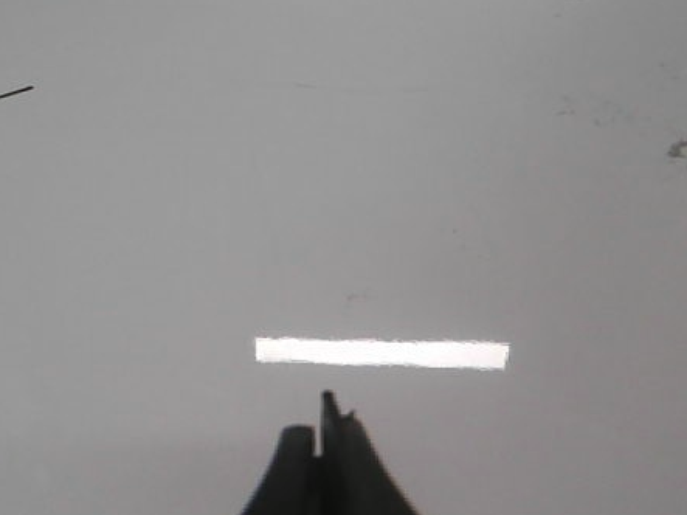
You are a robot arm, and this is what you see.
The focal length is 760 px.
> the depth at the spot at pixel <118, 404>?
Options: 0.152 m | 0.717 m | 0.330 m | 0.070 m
0.330 m
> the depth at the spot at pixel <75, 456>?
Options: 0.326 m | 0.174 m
0.326 m
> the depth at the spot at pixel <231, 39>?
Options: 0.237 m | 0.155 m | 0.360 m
0.360 m
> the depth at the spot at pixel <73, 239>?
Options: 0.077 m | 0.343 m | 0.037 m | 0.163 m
0.343 m
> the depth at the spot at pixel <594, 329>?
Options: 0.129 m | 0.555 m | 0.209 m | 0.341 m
0.341 m
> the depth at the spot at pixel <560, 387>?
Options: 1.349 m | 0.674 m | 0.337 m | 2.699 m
0.337 m
